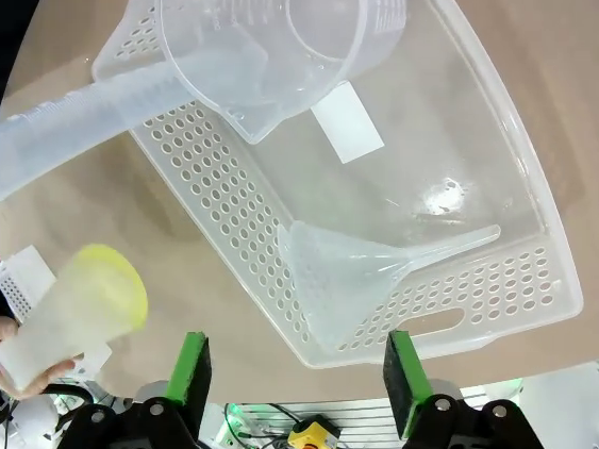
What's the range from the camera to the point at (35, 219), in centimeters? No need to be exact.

Roughly 55 centimeters.

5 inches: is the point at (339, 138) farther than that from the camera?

Yes

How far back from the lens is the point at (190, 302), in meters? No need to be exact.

It's roughly 0.46 meters from the lens.

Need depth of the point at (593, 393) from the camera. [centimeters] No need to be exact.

35 centimeters from the camera.

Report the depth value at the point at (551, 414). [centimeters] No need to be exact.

The camera is 37 centimeters from the point at (551, 414).

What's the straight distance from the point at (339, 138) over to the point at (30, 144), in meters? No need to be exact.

About 0.20 meters, straight-line.

